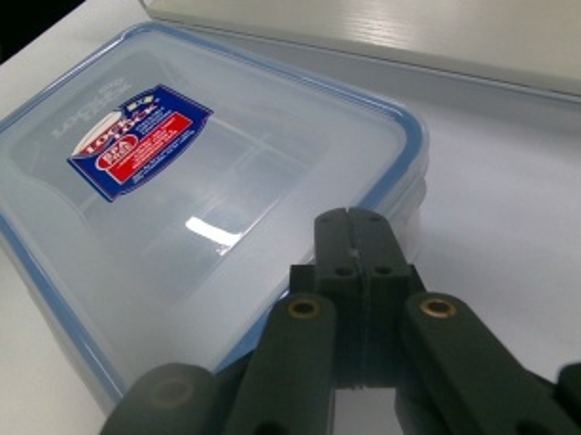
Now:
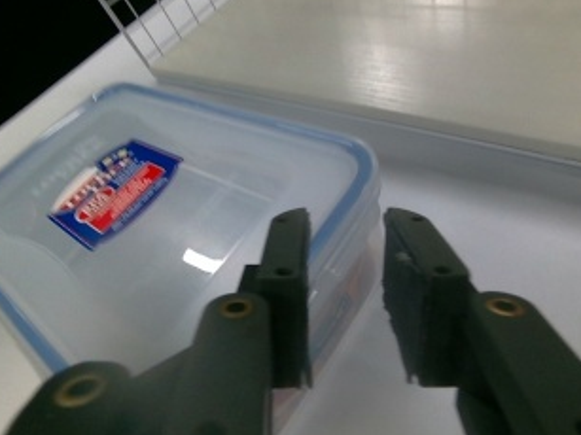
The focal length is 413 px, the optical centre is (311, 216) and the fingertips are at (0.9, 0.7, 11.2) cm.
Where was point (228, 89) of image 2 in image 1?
[225, 30]
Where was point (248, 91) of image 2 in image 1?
[246, 31]
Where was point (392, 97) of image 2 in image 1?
[388, 34]
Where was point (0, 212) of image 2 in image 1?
[20, 150]
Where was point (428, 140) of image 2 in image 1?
[421, 76]
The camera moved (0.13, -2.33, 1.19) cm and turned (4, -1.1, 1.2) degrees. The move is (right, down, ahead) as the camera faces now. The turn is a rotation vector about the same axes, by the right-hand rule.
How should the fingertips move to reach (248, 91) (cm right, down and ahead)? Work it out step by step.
Match in image 1: (246, 31)
Lens distortion: small
With the camera's turn undone = (246, 31) rotated by (-4, 1.1, -1.2) degrees = (252, 66)
Disparity in y = 66 − 91 = -25 px
Pixels from centre = 66 − 216 = -150 px
Depth = (focal length × move down − pixels from centre × move ahead) / disparity = (413 × (-2.33) − (-150) × 1.19) / (-25) = (-962.29 − (-178.5)) / (-25) = -783.79 / (-25) = 31.4 cm
Right of the camera = (x − centre x) × depth / focal length = (248 − 311) × 31.4 / 413 = -4.8 cm
Down from the camera = (y − centre y) × depth / focal length = (91 − 216) × 31.4 / 413 = -9.5 cm
From the fingertips = (right, down, depth) − fingertips = (-4.8, -9.5, 31.4) − (0.9, 0.7, 11.2) = (-5.7, -10.2, 20.2) cm
Is that point where the fingertips would close? no
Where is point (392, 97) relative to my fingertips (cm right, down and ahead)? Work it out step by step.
Match in image 1: (388, 34)
Lens distortion: small
With the camera's turn undone = (388, 34) rotated by (-4, 1.1, -1.2) degrees = (391, 65)
Disparity in y = 65 − 97 = -32 px
Pixels from centre = 65 − 216 = -151 px
Depth = (focal length × move down − pixels from centre × move ahead) / disparity = (413 × (-2.33) − (-151) × 1.19) / (-32) = (-962.29 − (-179.69)) / (-32) = -782.6 / (-32) = 24.5 cm
Right of the camera = (x − centre x) × depth / focal length = (392 − 311) × 24.5 / 413 = 4.8 cm
Down from the camera = (y − centre y) × depth / focal length = (97 − 216) × 24.5 / 413 = -7.1 cm
From the fingertips = (right, down, depth) − fingertips = (4.8, -7.1, 24.5) − (0.9, 0.7, 11.2) = (3.9, -7.8, 13.3) cm
Is that point where the fingertips would close? no
